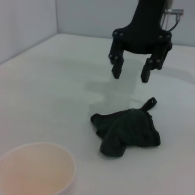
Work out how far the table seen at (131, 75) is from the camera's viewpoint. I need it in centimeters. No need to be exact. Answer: approximately 61 cm
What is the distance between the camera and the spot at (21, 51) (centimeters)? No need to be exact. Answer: approximately 72 cm
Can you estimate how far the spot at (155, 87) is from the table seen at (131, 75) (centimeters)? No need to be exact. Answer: approximately 8 cm
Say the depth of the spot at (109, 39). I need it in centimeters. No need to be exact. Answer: approximately 88 cm
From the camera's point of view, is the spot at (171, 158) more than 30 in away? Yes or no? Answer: no
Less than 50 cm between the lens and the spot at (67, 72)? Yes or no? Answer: no
